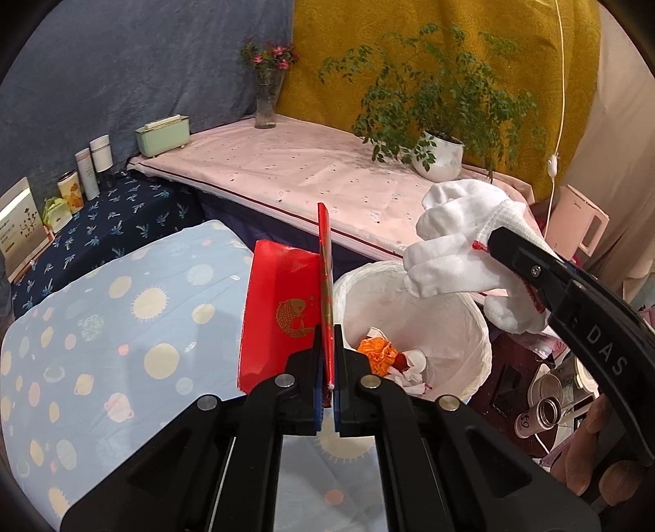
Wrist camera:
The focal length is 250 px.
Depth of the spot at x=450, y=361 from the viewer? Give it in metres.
0.38
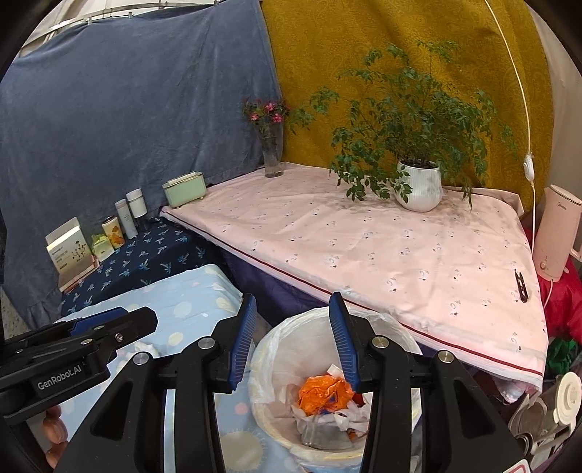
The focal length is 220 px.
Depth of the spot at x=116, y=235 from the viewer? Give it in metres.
0.80
